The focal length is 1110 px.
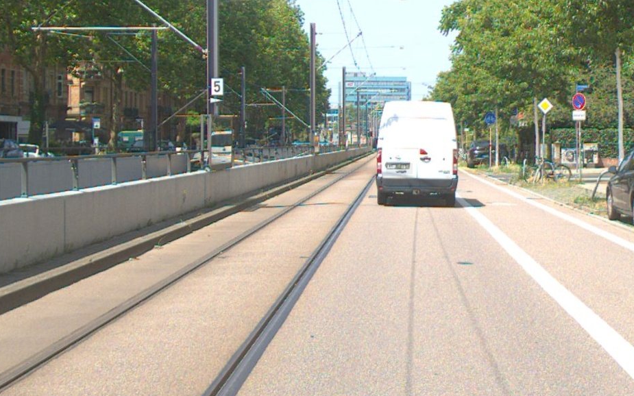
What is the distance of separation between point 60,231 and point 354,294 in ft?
14.0

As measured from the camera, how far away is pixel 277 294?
11380 millimetres

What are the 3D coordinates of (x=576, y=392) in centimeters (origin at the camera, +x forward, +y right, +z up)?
(700, 165, -119)

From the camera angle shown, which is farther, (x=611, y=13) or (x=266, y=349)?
(x=611, y=13)

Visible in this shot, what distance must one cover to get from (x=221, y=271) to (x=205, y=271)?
21 centimetres

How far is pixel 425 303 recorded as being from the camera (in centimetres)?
1087

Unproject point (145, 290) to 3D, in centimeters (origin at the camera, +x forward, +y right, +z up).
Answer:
(1205, -181, -94)

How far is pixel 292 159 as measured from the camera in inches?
1742

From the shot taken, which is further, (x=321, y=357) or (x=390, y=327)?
(x=390, y=327)

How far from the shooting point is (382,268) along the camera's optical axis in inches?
544

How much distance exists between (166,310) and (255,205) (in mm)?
17255

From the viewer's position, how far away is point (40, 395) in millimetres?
7013

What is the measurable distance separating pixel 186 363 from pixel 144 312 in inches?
105

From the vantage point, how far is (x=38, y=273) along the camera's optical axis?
40.5 ft

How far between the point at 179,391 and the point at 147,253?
8953 mm

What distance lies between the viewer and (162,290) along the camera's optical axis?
39.5 ft

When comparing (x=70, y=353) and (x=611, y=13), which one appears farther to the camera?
(x=611, y=13)

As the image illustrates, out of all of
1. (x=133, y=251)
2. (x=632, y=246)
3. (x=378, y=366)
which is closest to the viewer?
(x=378, y=366)

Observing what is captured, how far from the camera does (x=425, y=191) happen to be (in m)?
26.5

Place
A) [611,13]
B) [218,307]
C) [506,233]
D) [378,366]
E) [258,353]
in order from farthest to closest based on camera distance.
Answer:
[611,13] > [506,233] > [218,307] > [258,353] > [378,366]

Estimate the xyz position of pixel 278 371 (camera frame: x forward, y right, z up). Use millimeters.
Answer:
(7661, -255, -1124)

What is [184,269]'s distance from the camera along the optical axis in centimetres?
1391

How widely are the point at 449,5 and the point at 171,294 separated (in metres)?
57.3
